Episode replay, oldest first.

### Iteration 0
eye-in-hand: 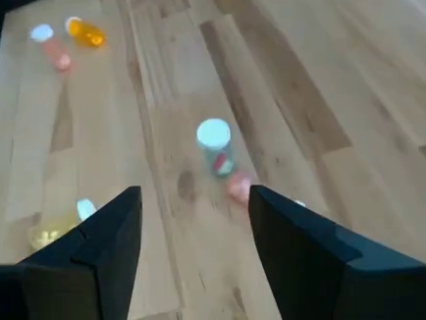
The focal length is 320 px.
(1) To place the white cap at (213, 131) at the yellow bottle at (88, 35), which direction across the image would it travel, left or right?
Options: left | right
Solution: left
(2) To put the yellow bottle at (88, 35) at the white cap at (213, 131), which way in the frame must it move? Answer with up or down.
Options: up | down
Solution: down

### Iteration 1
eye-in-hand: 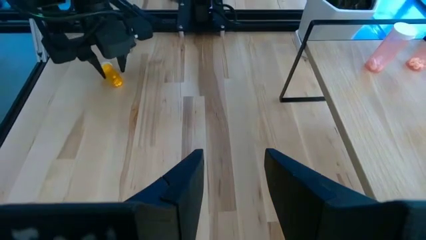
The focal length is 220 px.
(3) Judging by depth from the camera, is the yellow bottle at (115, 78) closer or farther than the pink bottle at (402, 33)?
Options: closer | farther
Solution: farther
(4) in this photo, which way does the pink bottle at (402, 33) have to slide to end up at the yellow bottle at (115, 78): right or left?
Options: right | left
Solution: left
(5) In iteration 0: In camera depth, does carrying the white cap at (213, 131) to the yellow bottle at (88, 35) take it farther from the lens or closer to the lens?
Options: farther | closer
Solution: farther
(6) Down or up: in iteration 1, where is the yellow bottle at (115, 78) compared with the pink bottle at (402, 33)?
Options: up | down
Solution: down
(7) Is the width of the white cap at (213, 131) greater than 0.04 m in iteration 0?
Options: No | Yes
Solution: No
